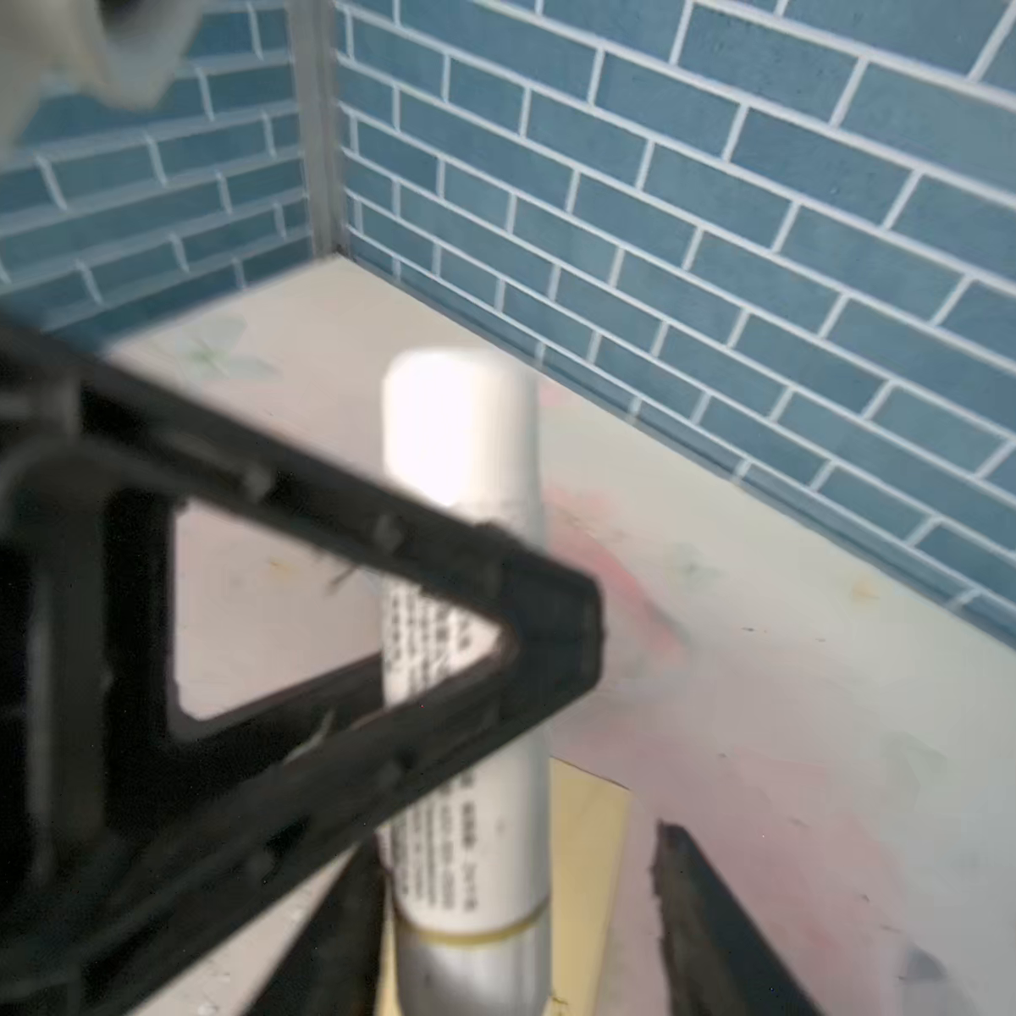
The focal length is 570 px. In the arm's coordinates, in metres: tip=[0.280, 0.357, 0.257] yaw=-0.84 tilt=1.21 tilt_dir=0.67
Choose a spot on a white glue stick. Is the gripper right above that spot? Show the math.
White glue stick: at (469, 844)
Going straight down, the gripper lands at: (508, 860)
Gap right in the picture ≈ -0.008 m
Gap up in the picture ≈ -0.003 m
Picture right, in the arm's axes = (cos(yaw), sin(yaw)) = (cos(-0.84), sin(-0.84)) = (0.667, -0.745)
Picture up, in the arm's axes = (-sin(yaw), cos(yaw)) = (0.745, 0.667)
Move = gap right * picture right + gap up * picture up = -0.008 * (0.667, -0.745) + (-0.003) * (0.745, 0.667) = (-0.008, 0.004) m
Goal = tip + move = (0.280, 0.357) + (-0.008, 0.004) = (0.272, 0.361) m
Distance to move = sqrt((-0.008)^2 + 0.004^2) = 0.009 m
Lined up (within 0.02 m)? 0.009 < 0.02, so yes
